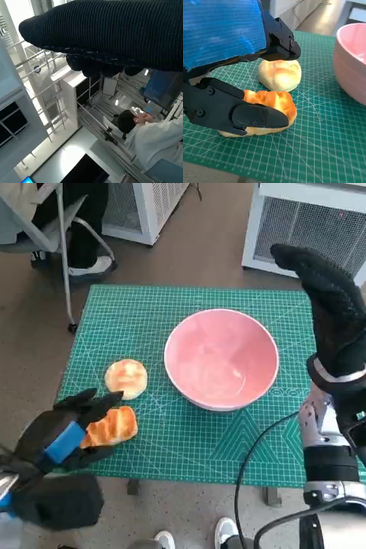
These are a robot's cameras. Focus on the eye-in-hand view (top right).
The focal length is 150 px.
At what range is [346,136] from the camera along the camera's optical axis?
22.1 centimetres

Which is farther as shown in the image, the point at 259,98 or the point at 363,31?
the point at 363,31

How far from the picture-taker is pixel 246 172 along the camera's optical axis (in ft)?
0.558

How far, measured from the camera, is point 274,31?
3.98 inches

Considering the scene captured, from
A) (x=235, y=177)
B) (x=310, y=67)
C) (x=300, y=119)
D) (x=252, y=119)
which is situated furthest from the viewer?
(x=310, y=67)

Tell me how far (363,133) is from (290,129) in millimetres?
110

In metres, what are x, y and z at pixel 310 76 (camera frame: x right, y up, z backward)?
(0.075, 0.031, -0.314)

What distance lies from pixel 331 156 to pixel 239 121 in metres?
0.155

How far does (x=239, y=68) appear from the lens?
30.7 centimetres

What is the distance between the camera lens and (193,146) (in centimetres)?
18.4

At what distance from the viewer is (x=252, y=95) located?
0.656ft

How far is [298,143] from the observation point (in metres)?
0.203

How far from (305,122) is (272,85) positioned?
0.082m

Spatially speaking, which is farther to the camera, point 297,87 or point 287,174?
point 297,87

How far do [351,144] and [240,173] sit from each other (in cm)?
15.6

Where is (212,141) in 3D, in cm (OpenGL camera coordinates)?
(-8.1, -6.5, -19.1)

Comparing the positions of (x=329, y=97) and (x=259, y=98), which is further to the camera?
(x=329, y=97)

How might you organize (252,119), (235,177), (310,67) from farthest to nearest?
(310,67) → (235,177) → (252,119)

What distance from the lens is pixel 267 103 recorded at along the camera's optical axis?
0.622 feet

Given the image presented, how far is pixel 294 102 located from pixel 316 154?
0.090 metres

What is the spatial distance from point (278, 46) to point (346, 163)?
0.573ft

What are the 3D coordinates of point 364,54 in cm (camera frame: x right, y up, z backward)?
(19.1, 7.8, -32.0)

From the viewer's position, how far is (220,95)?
3.41 inches
